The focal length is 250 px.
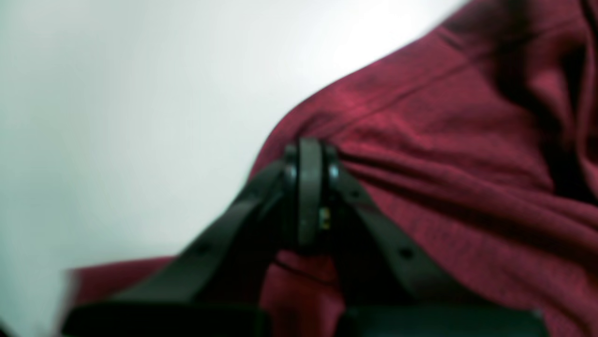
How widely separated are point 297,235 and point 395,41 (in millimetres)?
97

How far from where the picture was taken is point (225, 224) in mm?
71

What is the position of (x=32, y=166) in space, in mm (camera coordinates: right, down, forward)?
(-131, -2, 120)

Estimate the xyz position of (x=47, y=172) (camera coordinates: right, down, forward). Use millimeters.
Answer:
(-123, 0, 119)

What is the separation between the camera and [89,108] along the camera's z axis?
0.119 meters

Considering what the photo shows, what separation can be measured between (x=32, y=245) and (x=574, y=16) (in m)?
0.275

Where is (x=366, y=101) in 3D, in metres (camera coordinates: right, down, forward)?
(0.029, -0.032, 0.118)

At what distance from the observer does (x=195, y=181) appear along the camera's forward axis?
117 mm

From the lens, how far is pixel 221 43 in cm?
11.8

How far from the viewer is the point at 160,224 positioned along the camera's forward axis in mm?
119

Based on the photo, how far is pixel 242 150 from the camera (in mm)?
117

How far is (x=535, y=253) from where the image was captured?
12.0 centimetres

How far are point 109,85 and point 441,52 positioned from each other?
156 millimetres

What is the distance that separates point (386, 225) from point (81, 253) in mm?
141

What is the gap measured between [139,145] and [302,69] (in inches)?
3.28

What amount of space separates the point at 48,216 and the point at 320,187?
13.2cm

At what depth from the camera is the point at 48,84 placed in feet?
0.393

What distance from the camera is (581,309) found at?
0.387 feet
